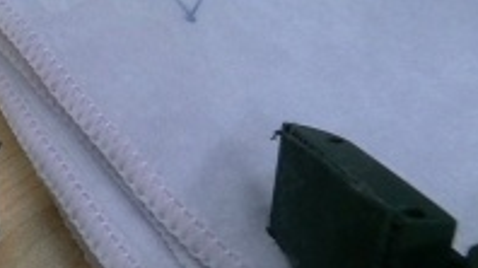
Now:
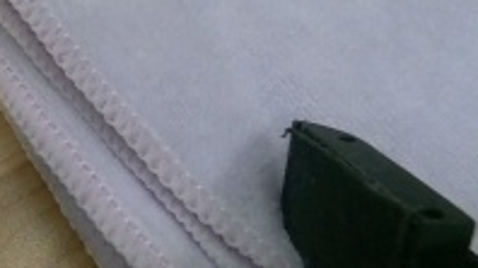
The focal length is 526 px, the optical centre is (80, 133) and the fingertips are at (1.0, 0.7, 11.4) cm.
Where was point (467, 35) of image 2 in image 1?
[439, 55]
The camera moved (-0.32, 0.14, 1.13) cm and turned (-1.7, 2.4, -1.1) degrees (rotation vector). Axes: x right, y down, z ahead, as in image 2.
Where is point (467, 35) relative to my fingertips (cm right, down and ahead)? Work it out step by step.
Match in image 1: (439, 55)
Lens distortion: small
With the camera's turn undone = (439, 55) rotated by (1.7, -2.4, 1.1) degrees = (411, 48)
Disparity in x = 411 - 467 = -56 px
Pixels from centre = 411 - 80 = 331 px
Depth = (focal length · move right - pixels from centre · move ahead) / disparity = (526 · (-0.32) - 331 · 1.13) / (-56) = (-168.32 - 374.03) / (-56) = -542.35 / (-56) = 9.7 cm
Right of the camera = (x - centre x) · depth / focal length = (467 - 80) · 9.7 / 526 = 7.1 cm
Down from the camera = (y - centre y) · depth / focal length = (35 - 133) · 9.7 / 526 = -1.8 cm
Offset = (right, down, depth) - fingertips = (7.1, -1.8, 9.7) - (1.0, 0.7, 11.4) = (6.1, -2.5, -1.7) cm
Between the fingers? no
